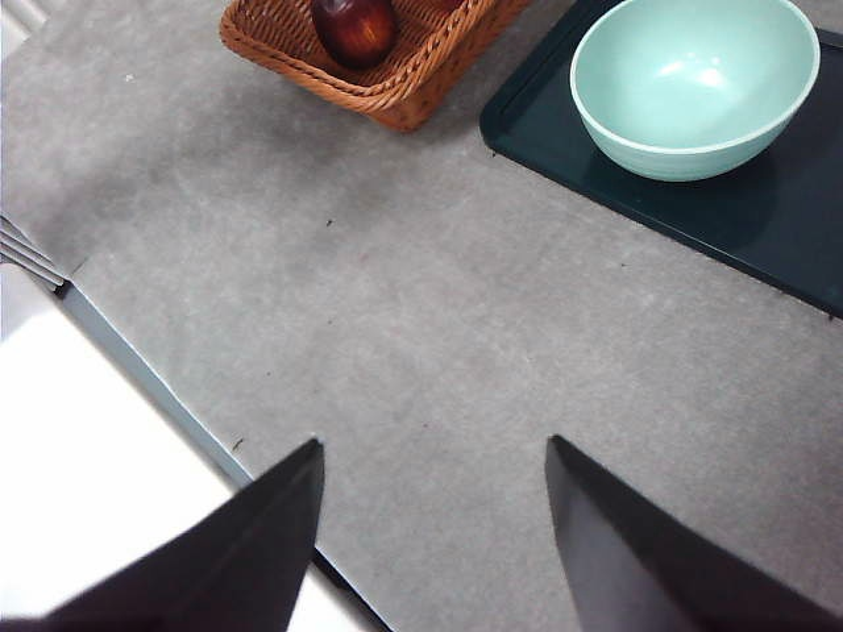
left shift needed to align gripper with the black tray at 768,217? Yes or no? No
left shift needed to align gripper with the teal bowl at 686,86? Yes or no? No
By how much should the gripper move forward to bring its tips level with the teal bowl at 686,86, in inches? About 11.4 in, forward only.
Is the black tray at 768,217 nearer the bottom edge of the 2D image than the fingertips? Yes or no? No.
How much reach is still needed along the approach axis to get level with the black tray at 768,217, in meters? That'd be 0.215 m.
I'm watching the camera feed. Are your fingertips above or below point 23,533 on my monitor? The fingertips appear above point 23,533 in the photo.
